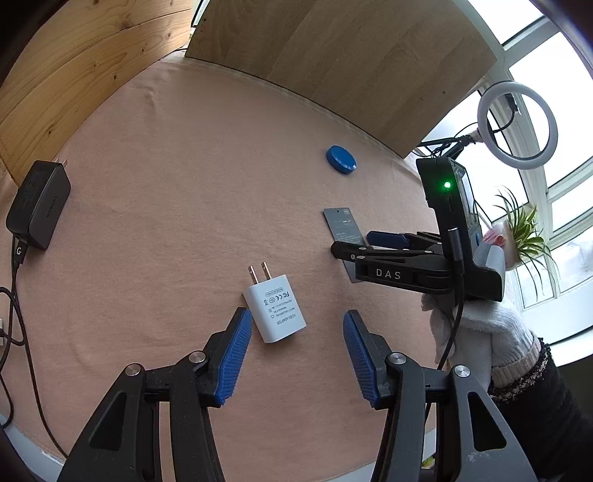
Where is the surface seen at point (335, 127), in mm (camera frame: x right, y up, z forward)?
(73, 234, 379)

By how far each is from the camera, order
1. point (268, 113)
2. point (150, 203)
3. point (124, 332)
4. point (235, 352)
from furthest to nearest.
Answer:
point (268, 113), point (150, 203), point (124, 332), point (235, 352)

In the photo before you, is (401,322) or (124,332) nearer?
(124,332)

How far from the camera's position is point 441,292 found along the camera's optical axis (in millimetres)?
140

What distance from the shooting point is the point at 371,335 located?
0.090 metres

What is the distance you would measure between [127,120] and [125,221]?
0.140 meters

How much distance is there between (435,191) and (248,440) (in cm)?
24.3

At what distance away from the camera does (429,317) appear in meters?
0.306

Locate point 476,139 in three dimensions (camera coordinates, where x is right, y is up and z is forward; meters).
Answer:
(0.486, 0.304, 0.415)

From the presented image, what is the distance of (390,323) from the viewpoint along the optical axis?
25.8cm

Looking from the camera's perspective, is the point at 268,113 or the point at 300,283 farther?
the point at 268,113

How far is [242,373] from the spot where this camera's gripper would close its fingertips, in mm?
81

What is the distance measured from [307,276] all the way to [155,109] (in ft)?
0.902

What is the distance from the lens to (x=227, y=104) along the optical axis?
26.4 centimetres

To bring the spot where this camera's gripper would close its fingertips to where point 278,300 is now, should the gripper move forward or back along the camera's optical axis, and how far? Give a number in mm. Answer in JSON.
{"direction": "forward", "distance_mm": 45}

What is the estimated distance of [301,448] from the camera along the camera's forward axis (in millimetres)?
151

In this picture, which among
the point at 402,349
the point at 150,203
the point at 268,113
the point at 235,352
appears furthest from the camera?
the point at 268,113

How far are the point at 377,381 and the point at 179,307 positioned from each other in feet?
0.486

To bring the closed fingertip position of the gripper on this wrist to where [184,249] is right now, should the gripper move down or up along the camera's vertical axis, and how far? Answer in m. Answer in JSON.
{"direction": "up", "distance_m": 0.037}

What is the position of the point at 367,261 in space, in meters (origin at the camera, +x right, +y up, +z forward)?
(0.059, -0.008, 0.183)

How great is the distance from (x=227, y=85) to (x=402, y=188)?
37.5 centimetres

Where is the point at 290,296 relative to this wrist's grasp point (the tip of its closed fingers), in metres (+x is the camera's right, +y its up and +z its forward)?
(-0.005, -0.001, 0.051)

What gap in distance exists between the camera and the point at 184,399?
0.173 feet

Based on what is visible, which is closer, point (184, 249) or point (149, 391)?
point (149, 391)

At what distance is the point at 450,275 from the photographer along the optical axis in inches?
5.38

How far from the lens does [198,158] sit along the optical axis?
0.693ft
